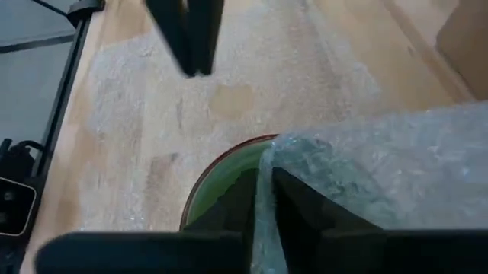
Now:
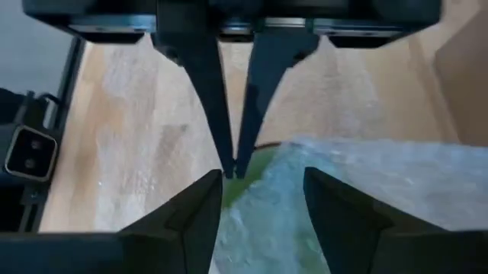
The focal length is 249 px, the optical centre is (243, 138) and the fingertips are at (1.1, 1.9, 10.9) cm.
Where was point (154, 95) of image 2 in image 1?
[140, 129]
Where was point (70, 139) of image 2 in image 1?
[53, 186]
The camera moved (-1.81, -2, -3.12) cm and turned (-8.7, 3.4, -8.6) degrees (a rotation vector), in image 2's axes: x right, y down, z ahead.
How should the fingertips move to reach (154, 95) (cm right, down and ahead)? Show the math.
Match in image 1: (140, 129)
Lens distortion: small
With the camera's turn undone = (140, 129) rotated by (8.7, -3.4, 8.6) degrees = (125, 73)
Disparity in x = 125 - 154 = -29 px
Pixels from centre = 125 - 243 = -118 px
Depth = (focal length · move right - pixels from centre · move ahead) / disparity = (249 · (-1.81) - (-118) · (-3.12)) / (-29) = (-450.69 - 368.16) / (-29) = -818.85 / (-29) = 28.2 cm
Right of the camera = (x - centre x) · depth / focal length = (154 - 243) · 28.2 / 249 = -10.1 cm
Down from the camera = (y - centre y) · depth / focal length = (95 - 138) · 28.2 / 249 = -4.9 cm
Offset = (right, down, depth) - fingertips = (-10.1, -4.9, 28.2) - (1.1, 1.9, 10.9) = (-11.2, -6.8, 17.3) cm
Is that point where the fingertips would close? no
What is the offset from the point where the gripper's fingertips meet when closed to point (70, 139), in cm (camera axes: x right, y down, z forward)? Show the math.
Match in image 1: (53, 186)
Lens distortion: small
With the camera's turn undone = (53, 186) rotated by (8.7, -3.4, 8.6) degrees = (28, 118)
Disparity in x = 28 - 70 = -42 px
Pixels from centre = 28 - 243 = -215 px
Depth = (focal length · move right - pixels from centre · move ahead) / disparity = (249 · (-1.81) - (-215) · (-3.12)) / (-42) = (-450.69 - 670.8) / (-42) = -1121.49 / (-42) = 26.7 cm
Right of the camera ≈ -18.8 cm
Down from the camera ≈ 0.2 cm
Offset = (right, down, depth) - fingertips = (-18.8, 0.2, 26.7) - (1.1, 1.9, 10.9) = (-19.9, -1.7, 15.8) cm
Is that point where the fingertips would close? no
